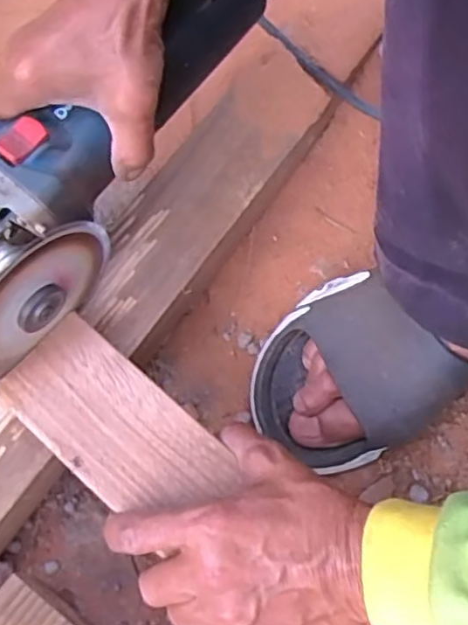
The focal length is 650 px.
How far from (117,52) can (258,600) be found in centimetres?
27.2

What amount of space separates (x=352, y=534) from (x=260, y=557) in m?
0.044

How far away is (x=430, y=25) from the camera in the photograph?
20.9cm

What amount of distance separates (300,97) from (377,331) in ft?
0.600

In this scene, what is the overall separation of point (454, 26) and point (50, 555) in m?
0.355

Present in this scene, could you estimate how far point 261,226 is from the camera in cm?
47.9

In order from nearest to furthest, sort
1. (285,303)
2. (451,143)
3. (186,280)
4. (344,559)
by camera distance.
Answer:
(451,143)
(344,559)
(186,280)
(285,303)

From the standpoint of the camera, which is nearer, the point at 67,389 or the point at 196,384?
the point at 67,389

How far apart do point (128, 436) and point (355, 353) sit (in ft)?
0.484

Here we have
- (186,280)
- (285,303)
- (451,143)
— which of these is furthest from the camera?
(285,303)

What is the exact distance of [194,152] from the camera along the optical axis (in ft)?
1.478

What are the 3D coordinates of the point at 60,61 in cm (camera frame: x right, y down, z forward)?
(-8.7, -12.6, 31.8)

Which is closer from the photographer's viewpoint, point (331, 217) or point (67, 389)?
point (67, 389)

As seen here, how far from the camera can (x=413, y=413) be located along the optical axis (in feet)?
1.261

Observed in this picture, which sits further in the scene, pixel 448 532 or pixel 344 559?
pixel 344 559

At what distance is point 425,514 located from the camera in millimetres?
294

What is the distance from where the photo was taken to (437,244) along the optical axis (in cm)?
33.2

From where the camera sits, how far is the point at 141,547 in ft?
1.048

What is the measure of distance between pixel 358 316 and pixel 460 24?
224 millimetres

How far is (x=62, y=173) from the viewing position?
0.330m

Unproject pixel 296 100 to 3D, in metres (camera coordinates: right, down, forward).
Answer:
(0.045, -0.153, 0.461)

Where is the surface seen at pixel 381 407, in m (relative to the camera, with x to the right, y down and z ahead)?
(0.088, 0.057, 0.390)

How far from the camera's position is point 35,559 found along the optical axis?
0.392 metres
